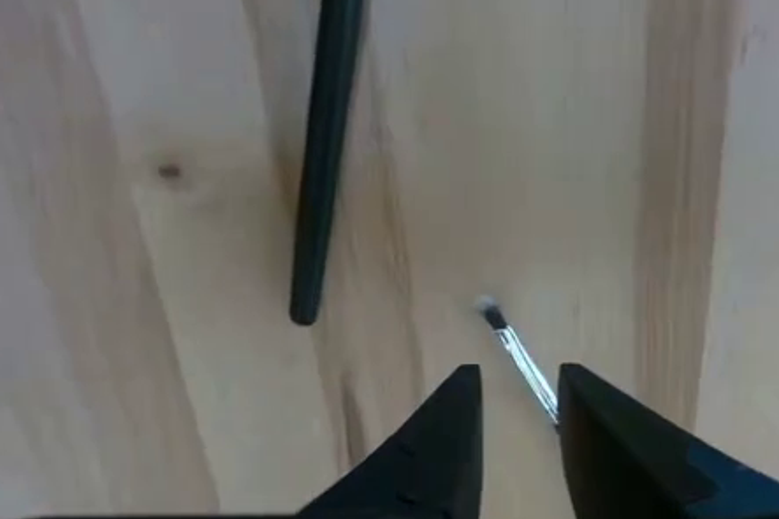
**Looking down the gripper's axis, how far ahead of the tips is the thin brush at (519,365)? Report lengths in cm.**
The thin brush at (519,365) is 3.2cm ahead.

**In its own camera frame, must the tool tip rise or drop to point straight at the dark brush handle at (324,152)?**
Up, in the camera frame.

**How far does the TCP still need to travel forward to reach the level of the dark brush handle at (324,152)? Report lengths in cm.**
Around 2.5cm to go.

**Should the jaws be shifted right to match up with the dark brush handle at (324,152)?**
No.

